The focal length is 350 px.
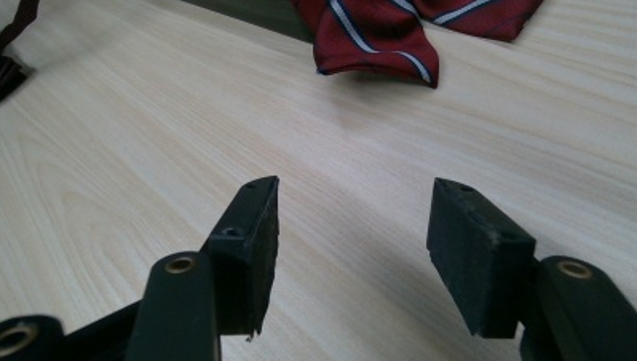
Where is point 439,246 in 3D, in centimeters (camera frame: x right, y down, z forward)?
(3.3, 1.8, 9.4)

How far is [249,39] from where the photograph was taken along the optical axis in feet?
0.746

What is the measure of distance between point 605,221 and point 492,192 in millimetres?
38

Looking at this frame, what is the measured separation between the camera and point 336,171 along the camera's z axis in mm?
165

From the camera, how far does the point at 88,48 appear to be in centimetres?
28.2

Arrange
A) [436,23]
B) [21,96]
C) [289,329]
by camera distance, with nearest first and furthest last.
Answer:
1. [289,329]
2. [436,23]
3. [21,96]

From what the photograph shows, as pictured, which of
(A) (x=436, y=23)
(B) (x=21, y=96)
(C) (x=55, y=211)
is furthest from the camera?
(B) (x=21, y=96)

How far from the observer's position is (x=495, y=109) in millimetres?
155

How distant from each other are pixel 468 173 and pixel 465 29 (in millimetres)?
82

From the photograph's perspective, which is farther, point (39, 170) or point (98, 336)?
point (39, 170)

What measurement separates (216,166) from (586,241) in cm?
16.7

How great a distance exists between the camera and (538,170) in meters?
0.138

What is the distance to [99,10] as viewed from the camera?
30.5 centimetres

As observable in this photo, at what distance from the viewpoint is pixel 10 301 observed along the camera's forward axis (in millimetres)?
186

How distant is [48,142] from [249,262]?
0.248 meters

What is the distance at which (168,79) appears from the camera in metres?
0.233

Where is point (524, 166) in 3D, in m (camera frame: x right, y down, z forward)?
(0.084, -0.006, 0.141)

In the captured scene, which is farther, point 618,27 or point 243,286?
point 618,27

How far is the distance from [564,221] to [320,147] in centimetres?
10.6

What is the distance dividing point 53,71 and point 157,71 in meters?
0.114

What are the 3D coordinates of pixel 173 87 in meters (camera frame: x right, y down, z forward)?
(-0.096, -0.062, 0.228)

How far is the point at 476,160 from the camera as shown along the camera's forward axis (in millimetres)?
147

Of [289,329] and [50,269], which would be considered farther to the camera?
[50,269]
